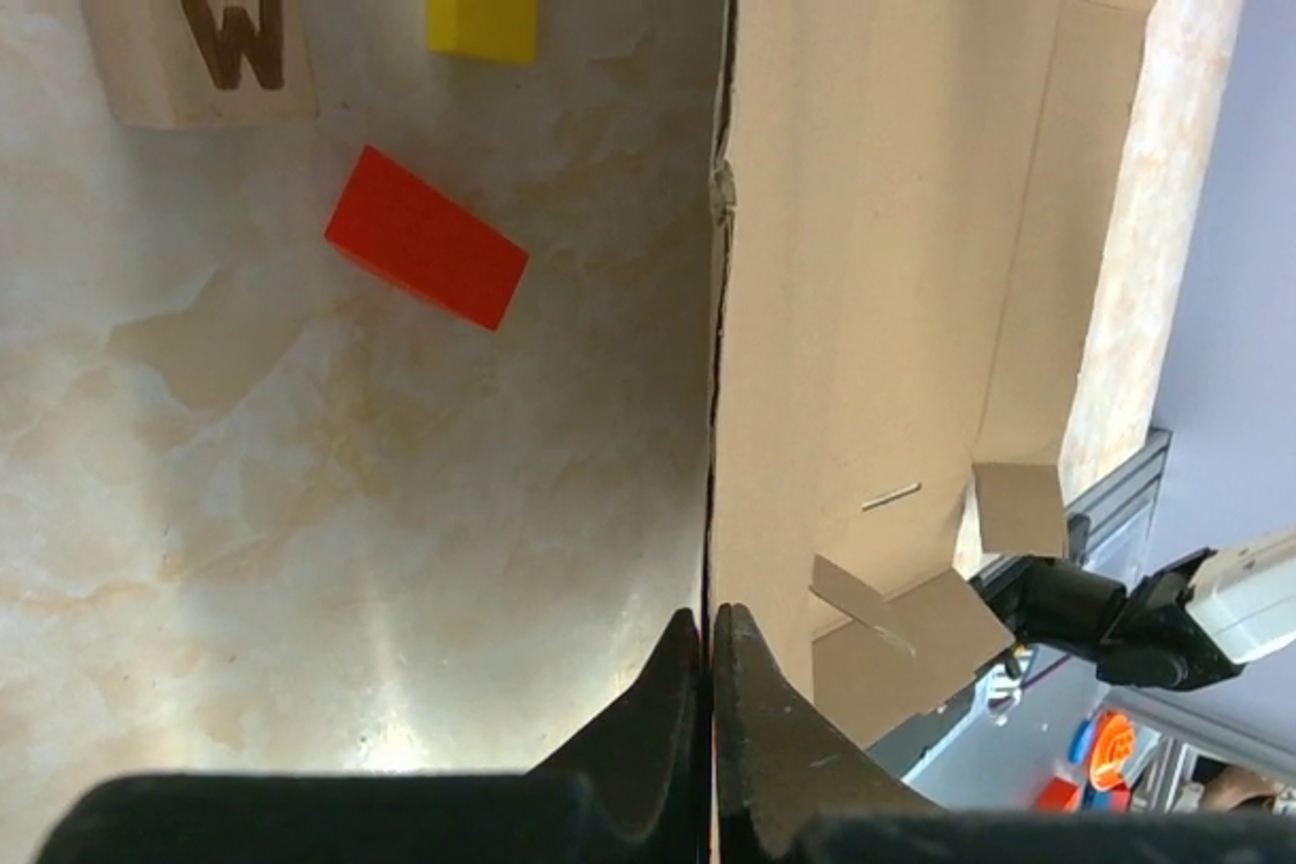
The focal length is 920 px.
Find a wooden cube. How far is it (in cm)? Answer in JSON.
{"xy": [200, 58], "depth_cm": 16.8}
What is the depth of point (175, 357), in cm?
20.7
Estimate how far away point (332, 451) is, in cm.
24.3
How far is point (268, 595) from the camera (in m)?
0.241
